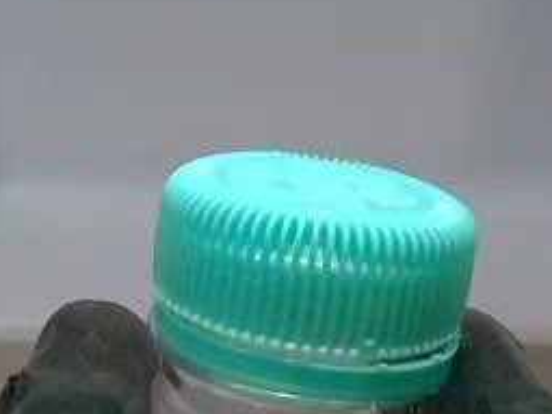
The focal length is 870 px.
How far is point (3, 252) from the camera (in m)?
0.26
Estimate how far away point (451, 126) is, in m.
0.27
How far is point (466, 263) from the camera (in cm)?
8.0
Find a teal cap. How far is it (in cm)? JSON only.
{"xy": [314, 272], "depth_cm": 7.2}
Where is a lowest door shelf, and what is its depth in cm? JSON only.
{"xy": [27, 280], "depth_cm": 25.3}
